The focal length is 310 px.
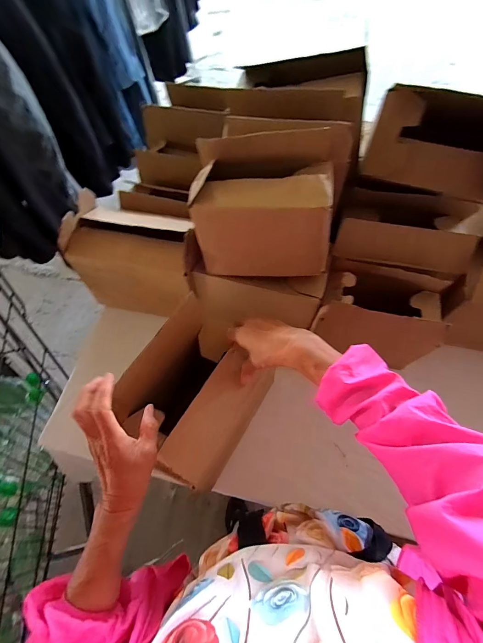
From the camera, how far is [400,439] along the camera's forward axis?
27.2 centimetres

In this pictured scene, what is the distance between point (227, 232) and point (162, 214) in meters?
0.280

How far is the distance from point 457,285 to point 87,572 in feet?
2.242

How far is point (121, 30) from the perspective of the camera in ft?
3.721

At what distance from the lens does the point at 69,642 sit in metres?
0.269

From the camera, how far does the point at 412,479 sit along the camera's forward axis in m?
0.267

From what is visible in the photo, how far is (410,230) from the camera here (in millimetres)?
562

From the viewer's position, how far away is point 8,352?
0.711 meters

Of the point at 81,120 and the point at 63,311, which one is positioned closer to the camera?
the point at 81,120

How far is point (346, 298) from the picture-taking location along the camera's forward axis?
0.539 metres

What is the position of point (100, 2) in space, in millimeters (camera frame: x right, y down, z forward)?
(-461, -1047, 1033)

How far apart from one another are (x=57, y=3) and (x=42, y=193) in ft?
1.867

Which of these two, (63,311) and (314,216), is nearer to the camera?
(314,216)

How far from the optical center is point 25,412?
0.712 m

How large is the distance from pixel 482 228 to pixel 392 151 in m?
0.320

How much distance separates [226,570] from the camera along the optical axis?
29.6 centimetres

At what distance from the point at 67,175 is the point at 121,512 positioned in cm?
108.7

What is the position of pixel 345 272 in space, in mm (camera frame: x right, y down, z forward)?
(185, -87, 562)

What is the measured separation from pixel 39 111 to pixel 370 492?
1.246m

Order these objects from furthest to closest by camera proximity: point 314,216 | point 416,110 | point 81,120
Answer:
1. point 81,120
2. point 416,110
3. point 314,216

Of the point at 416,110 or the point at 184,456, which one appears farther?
the point at 416,110

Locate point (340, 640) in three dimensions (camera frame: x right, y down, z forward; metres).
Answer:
(0.059, 0.190, 0.187)

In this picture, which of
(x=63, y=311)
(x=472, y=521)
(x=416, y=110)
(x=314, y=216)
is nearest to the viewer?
(x=472, y=521)
